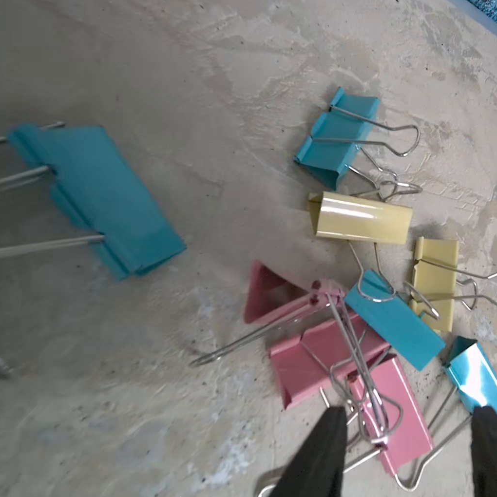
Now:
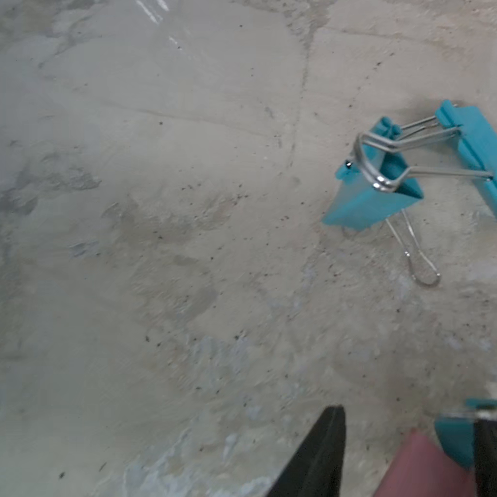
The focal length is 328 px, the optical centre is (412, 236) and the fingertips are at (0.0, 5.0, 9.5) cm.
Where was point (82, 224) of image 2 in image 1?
out of view
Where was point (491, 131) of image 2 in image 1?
[121, 165]
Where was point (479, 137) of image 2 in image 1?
[91, 180]
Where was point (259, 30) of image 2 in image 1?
out of view
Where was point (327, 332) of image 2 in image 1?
out of view
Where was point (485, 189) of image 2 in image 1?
[97, 254]
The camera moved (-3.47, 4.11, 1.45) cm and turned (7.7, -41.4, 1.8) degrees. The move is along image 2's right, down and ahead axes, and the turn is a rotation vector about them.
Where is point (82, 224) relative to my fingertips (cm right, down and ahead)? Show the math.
Same point in image 1: out of view, so can't triangulate
Depth by eye: about 16.4 cm
Right of the camera = (x - centre x) * depth / focal length = (82 - 412) * 16.4 / 328 = -16.5 cm
Down from the camera = (y - centre y) * depth / focal length = (224 - 236) * 16.4 / 328 = -0.6 cm
From the fingertips = (right, down, depth) - fingertips = (-16.5, -0.6, 16.4) - (0.0, 5.0, 9.5) = (-16.5, -5.6, 6.9) cm
If I closed now, would that point be between the fingertips? no
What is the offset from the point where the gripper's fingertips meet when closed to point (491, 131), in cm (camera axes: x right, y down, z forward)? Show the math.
Same point in image 1: (121, 165)
Lens distortion: small
Without the rotation = (121, 165) rotated by (-7.7, 41.4, -1.8) degrees = (412, 227)
Shift in y = 227 - 131 = 96 px
Pixels from centre = 227 - 236 = -9 px
Depth = (focal length * move down - pixels from centre * move ahead) / shift = (328 * 4.11 - (-9) * 1.45) / 96 = (1348.08 - (-13.05)) / 96 = 1361.13 / 96 = 14.2 cm
Right of the camera: about 3.4 cm
Down from the camera: about -4.3 cm
From the fingertips = (right, down, depth) - fingertips = (3.4, -4.3, 14.2) - (0.0, 5.0, 9.5) = (3.4, -9.3, 4.7) cm
If I closed now, would that point be between the fingertips? no
